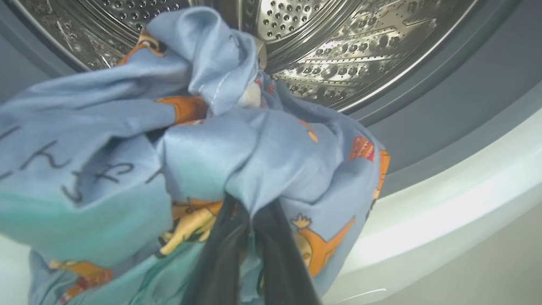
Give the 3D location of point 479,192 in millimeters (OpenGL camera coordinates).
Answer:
(165, -32, -217)

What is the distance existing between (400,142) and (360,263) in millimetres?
108

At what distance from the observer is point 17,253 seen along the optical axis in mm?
118

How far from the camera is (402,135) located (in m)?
0.189

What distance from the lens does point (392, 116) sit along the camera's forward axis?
0.206 meters

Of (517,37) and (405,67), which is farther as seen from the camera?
(405,67)

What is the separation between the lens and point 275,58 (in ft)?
1.569

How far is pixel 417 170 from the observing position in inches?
6.52

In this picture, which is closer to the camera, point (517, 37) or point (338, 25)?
point (517, 37)

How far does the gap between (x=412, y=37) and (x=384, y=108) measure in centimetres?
18.8

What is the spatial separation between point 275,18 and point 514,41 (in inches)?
13.71

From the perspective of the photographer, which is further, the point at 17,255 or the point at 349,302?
the point at 349,302

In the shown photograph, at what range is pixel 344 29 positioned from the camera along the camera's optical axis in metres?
0.432

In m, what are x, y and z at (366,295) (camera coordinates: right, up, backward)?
(0.123, -0.185, -0.359)

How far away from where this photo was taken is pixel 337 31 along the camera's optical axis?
1.444 feet

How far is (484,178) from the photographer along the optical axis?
21.2 cm

